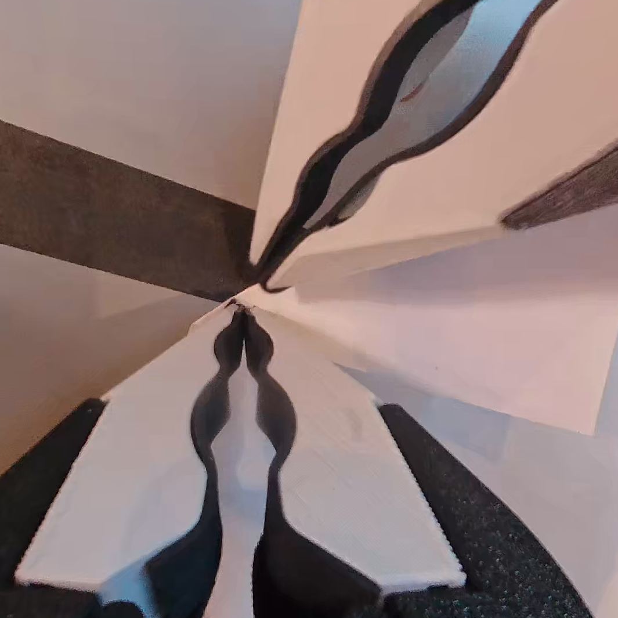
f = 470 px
Q: What is the distance between the camera and point (387,380)?
A: around 6.7 in
Q: What is the depth value of point (151,80)?
A: around 5.8 in
Q: what is distance of point (134,173) to the camera
A: around 5.7 in
Q: depth check: point (112,594) beyond point (346,339)?
A: nope
Q: Calculate the distance from point (151,80) to point (346,339).
A: around 3.9 in
Q: How far off is point (134,173) from point (387,380)?
A: around 4.3 in
